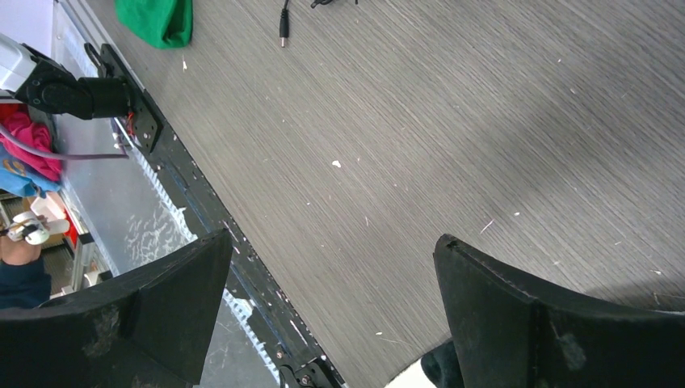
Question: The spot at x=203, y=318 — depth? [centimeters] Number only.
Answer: 12

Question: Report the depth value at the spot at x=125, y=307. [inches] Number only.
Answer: 3

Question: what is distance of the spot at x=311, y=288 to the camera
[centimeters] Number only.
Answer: 42

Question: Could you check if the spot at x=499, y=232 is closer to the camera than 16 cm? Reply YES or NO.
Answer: NO

